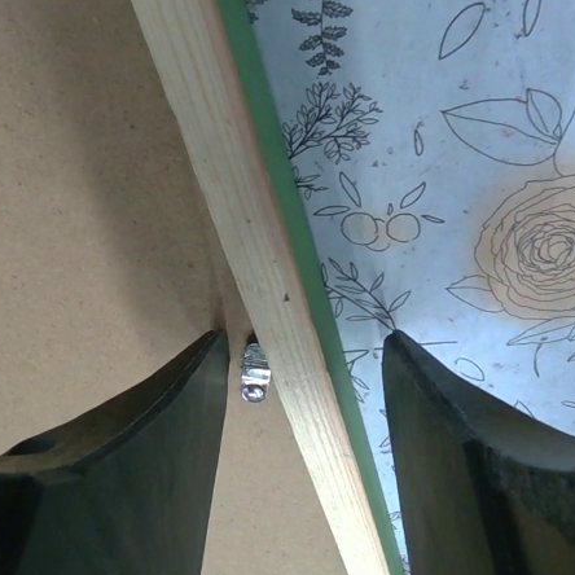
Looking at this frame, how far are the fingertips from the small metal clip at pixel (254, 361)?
approx. 0.016 meters
